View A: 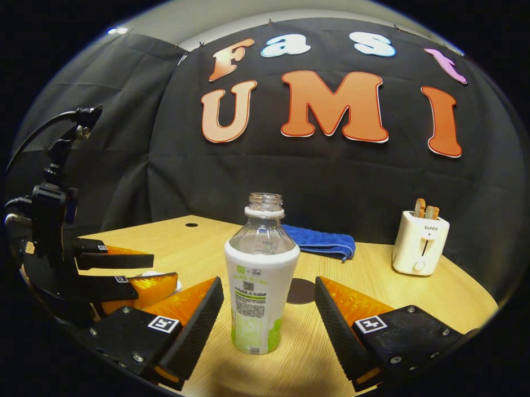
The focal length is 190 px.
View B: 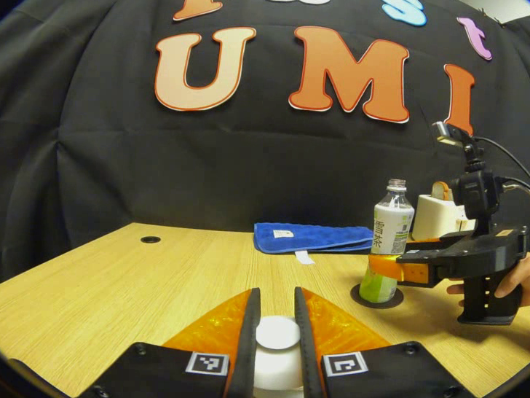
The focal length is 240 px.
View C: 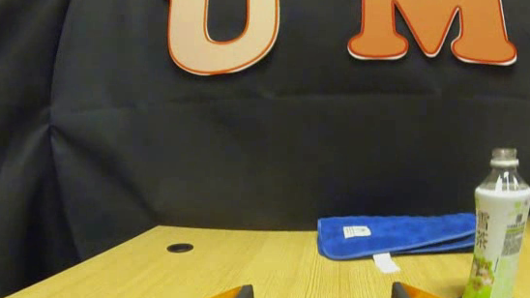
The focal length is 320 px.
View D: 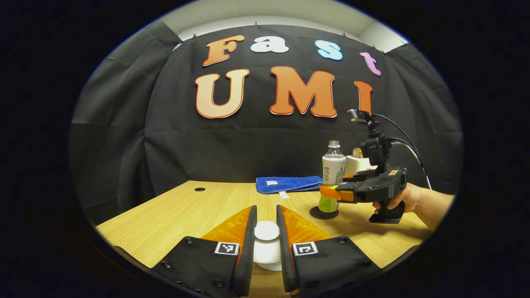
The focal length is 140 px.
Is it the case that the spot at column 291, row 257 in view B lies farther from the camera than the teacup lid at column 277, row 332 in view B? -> yes
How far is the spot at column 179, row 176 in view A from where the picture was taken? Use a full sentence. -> Measured from the camera, the spot at column 179, row 176 in view A is 32.5 in away.
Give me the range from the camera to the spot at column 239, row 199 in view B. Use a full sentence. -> The camera is separated from the spot at column 239, row 199 in view B by 27.1 in.
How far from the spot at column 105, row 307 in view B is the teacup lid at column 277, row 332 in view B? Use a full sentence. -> Between the teacup lid at column 277, row 332 in view B and the spot at column 105, row 307 in view B, the distance is 12.4 in.
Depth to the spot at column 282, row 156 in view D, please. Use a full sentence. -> The spot at column 282, row 156 in view D lies at roughly 27.5 in from the camera.
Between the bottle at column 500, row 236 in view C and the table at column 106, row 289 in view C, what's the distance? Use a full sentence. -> The estimated distance from the table at column 106, row 289 in view C to the bottle at column 500, row 236 in view C is 21.1 in.
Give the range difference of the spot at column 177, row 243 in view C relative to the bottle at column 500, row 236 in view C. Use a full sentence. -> The depth of the spot at column 177, row 243 in view C exceeds that of the bottle at column 500, row 236 in view C by 16.7 in.
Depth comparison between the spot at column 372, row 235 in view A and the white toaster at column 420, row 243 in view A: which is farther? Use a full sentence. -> Of the spot at column 372, row 235 in view A and the white toaster at column 420, row 243 in view A, the more remote from the camera is the spot at column 372, row 235 in view A.
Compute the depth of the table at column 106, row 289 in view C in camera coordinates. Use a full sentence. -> The distance between the lens and the table at column 106, row 289 in view C is 15.6 in.
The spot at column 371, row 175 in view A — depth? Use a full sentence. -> In camera coordinates, the spot at column 371, row 175 in view A has a depth of 19.8 in.
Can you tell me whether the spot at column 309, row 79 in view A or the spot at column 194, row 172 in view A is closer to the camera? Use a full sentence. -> Looking at the spot at column 309, row 79 in view A and the spot at column 194, row 172 in view A, the camera sits closer to the spot at column 309, row 79 in view A.
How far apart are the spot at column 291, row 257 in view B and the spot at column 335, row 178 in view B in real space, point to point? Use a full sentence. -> The straight-line distance between the spot at column 291, row 257 in view B and the spot at column 335, row 178 in view B is 11.3 in.
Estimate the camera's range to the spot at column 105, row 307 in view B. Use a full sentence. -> The spot at column 105, row 307 in view B has a depth from the camera of 10.1 in.
